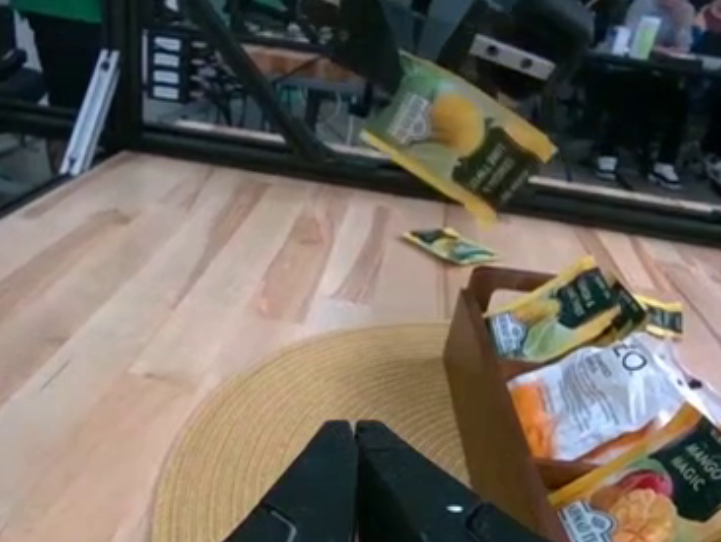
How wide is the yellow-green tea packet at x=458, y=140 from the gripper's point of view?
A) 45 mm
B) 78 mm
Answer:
A
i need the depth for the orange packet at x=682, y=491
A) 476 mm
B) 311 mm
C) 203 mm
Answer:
C
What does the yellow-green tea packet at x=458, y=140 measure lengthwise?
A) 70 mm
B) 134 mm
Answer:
A
